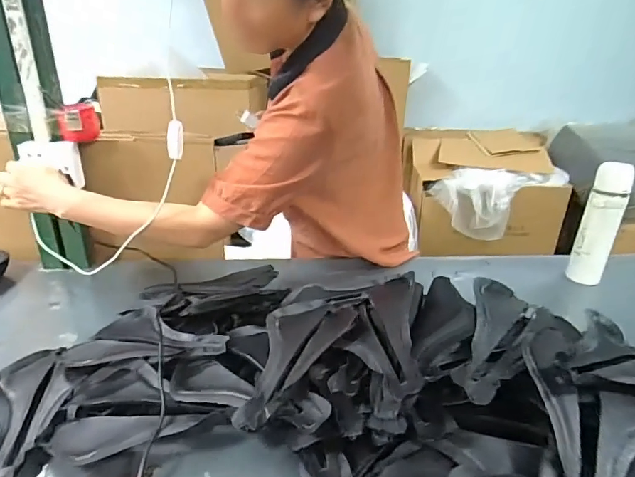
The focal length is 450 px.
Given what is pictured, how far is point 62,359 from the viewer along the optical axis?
654 millimetres

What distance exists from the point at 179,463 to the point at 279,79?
1.958ft

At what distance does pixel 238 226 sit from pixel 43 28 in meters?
0.496

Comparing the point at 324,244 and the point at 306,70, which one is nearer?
the point at 306,70

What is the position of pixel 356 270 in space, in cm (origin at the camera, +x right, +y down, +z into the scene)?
(9.4, 7.6, 107.7)

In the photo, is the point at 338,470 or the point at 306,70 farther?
the point at 306,70

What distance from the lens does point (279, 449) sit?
0.563m

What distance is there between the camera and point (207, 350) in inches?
24.49

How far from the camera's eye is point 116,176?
3.050ft

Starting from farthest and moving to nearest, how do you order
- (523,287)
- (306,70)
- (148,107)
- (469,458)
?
(148,107) > (523,287) > (306,70) > (469,458)

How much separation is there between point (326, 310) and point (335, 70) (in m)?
0.377

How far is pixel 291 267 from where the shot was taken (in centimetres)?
111.0

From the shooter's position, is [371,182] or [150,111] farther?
[150,111]

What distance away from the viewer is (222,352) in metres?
0.620

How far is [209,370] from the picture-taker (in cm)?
60.8

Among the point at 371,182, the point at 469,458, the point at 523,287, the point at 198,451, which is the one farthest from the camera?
the point at 523,287

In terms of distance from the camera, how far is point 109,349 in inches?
25.80

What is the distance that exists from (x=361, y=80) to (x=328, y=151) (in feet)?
0.432

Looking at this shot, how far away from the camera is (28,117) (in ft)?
2.630

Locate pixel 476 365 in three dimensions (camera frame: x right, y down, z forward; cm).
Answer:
(18.4, 14.7, 52.0)

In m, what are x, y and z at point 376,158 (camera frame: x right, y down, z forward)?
(0.122, -0.166, 0.932)

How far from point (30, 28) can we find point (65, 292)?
20.08 inches

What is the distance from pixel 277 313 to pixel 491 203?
232.2 centimetres
